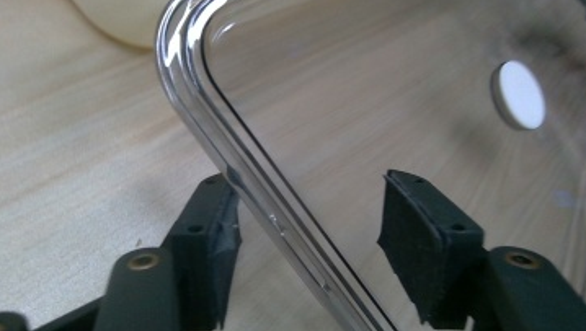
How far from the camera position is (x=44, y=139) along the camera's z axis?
0.108m

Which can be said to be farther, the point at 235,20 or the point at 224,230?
the point at 235,20

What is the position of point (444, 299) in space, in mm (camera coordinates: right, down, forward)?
(31, 27, 73)

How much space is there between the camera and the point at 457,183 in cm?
18.4

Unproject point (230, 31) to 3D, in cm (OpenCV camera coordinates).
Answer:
(-2.9, -6.2, 16.4)

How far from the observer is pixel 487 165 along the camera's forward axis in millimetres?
202

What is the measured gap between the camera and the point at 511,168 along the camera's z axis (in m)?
0.211

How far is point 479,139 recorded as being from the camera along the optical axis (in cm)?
21.1

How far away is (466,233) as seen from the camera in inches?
2.74

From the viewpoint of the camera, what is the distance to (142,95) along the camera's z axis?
0.130 metres

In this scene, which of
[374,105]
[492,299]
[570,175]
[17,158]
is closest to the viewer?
[492,299]

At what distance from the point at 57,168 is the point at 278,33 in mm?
119

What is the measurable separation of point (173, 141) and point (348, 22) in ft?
0.448

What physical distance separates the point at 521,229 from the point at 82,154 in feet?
0.676

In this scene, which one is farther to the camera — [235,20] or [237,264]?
[235,20]

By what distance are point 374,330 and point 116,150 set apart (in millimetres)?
109

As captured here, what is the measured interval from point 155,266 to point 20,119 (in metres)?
0.082

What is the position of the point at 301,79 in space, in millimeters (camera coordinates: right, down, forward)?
(4, -41, 171)

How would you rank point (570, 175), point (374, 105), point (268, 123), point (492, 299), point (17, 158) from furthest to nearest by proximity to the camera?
point (570, 175) > point (374, 105) > point (268, 123) > point (17, 158) > point (492, 299)

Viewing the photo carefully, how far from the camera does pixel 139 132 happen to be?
0.402 feet

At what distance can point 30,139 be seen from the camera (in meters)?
0.106

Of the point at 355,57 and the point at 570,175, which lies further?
the point at 570,175
